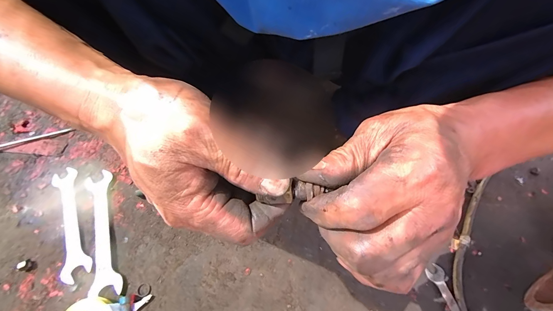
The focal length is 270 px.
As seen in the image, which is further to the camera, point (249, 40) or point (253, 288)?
point (253, 288)

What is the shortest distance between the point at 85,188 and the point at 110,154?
0.262 feet

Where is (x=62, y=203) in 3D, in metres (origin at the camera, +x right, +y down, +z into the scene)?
(-0.369, 0.083, 0.458)

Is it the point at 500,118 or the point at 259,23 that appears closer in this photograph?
the point at 500,118

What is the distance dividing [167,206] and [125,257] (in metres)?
0.36

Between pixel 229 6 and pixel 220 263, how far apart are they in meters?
0.36

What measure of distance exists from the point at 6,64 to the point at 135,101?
0.08 meters

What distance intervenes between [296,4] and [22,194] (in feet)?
1.89

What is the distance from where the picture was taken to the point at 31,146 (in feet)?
1.73

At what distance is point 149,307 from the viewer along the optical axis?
1.272 feet

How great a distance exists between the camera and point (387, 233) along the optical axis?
13.0cm

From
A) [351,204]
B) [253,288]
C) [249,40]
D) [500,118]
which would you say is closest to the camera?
[351,204]

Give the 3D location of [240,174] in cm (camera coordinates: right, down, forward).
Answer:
(-1.9, 1.0, 14.1)

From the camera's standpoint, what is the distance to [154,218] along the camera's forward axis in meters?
0.46

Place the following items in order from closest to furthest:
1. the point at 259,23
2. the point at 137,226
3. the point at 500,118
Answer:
1. the point at 500,118
2. the point at 259,23
3. the point at 137,226

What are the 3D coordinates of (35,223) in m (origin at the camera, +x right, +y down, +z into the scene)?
(-0.407, 0.115, 0.447)

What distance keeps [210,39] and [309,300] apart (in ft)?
1.25

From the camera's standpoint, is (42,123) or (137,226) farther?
(42,123)

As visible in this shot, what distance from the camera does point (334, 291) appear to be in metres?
0.40

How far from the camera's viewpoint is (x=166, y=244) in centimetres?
43.5

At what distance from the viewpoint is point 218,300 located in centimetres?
39.3

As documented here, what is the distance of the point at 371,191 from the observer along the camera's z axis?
12.4cm

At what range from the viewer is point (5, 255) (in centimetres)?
42.4
